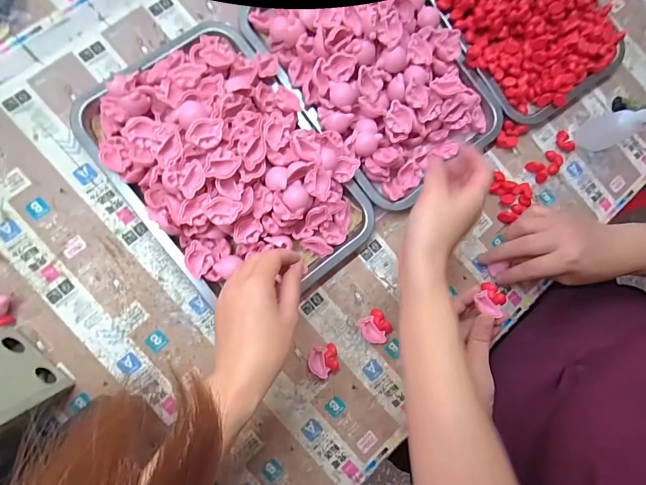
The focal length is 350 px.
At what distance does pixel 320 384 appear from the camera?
40.2 centimetres

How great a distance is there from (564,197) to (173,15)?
55.4 cm

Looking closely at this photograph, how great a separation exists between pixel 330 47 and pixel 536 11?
0.285m

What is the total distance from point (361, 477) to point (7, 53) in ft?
2.047

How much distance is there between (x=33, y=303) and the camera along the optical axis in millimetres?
370

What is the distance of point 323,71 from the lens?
0.388 m

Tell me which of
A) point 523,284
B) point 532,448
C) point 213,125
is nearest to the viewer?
point 213,125

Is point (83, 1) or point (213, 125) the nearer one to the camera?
point (213, 125)

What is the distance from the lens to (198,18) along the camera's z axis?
16.91 inches

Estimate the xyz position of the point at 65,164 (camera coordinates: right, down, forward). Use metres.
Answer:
(-0.286, -0.087, 0.389)

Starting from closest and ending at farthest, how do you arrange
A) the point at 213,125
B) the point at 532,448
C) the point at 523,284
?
the point at 213,125 → the point at 532,448 → the point at 523,284

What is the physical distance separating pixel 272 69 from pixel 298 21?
58 mm

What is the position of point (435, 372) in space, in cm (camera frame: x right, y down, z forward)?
(8.5, 9.8, 26.4)

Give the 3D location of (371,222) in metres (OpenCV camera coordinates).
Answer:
(0.056, -0.024, 0.411)

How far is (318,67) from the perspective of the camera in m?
0.387

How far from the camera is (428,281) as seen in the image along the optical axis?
0.272 meters

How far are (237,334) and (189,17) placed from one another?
39.8 cm

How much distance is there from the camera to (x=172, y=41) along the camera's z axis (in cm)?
41.1

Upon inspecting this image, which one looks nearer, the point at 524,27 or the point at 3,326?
the point at 3,326

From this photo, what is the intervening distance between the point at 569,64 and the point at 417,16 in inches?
8.16

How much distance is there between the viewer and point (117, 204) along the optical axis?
1.288 ft

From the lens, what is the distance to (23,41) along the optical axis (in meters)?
0.397
